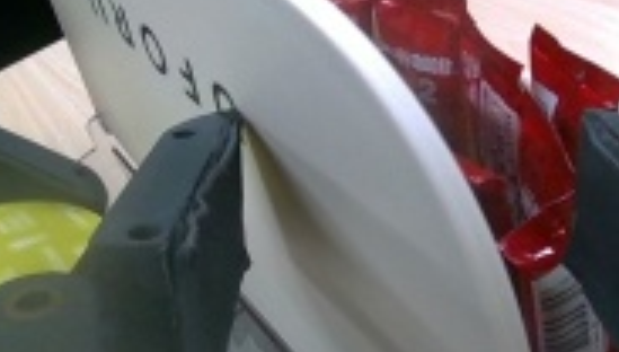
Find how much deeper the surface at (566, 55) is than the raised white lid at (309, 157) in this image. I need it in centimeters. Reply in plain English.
About 4.3 cm.
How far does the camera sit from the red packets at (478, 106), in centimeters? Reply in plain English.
Maybe 16.3 cm.
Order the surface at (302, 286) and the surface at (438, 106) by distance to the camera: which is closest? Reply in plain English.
The surface at (302, 286), it seems.
